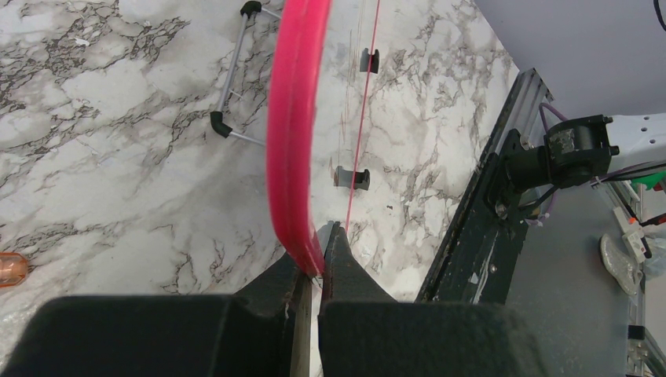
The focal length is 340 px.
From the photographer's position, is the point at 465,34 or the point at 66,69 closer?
the point at 66,69

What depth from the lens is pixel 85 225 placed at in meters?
0.237

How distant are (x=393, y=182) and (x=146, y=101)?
275 millimetres

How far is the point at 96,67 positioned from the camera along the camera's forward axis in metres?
0.264

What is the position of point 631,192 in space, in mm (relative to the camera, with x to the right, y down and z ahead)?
(821, 1, 934)

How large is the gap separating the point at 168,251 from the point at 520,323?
0.904 feet

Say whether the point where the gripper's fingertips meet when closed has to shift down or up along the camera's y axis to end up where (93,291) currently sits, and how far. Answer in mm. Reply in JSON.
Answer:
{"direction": "down", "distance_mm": 49}

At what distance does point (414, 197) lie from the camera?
17.21 inches

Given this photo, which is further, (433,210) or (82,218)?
(433,210)

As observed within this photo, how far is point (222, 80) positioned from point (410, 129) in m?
0.253

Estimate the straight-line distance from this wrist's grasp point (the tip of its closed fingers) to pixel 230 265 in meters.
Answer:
0.166

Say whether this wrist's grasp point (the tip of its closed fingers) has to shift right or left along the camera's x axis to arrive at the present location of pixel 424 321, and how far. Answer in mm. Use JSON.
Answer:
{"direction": "right", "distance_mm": 16}

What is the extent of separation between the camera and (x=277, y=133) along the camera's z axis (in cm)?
5.9

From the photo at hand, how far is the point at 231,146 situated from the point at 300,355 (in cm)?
27.2

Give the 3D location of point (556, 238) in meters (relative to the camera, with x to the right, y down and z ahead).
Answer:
(0.406, 0.085, 0.622)

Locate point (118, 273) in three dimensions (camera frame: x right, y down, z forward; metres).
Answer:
(-0.156, 0.058, 0.241)

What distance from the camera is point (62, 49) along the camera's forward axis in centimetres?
25.4

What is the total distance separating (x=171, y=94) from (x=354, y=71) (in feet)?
0.737

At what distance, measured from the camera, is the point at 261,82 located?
1.135 ft

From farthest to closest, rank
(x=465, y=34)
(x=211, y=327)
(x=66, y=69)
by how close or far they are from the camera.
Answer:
(x=465, y=34)
(x=66, y=69)
(x=211, y=327)

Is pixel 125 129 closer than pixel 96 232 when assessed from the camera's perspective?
No

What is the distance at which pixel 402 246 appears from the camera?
40.5 centimetres

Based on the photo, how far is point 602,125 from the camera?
447 millimetres

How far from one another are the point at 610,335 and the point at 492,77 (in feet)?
1.816

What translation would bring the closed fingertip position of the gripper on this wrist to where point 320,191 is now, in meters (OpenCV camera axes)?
(-0.009, -0.020, 0.207)

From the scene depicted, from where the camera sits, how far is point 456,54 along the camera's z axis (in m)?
0.583

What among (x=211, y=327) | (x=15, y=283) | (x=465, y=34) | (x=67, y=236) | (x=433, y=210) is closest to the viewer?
(x=211, y=327)
